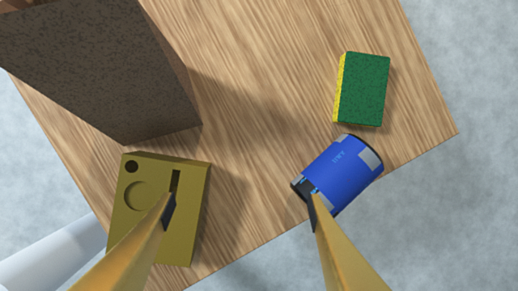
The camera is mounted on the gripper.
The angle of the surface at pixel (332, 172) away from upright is 57 deg.
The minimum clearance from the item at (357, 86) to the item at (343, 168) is 1.6 cm.
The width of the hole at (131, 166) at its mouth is 1.6 cm.
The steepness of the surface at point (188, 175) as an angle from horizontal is 0 deg.
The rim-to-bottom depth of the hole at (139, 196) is 0.4 cm.
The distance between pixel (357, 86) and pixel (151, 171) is 29.9 cm.
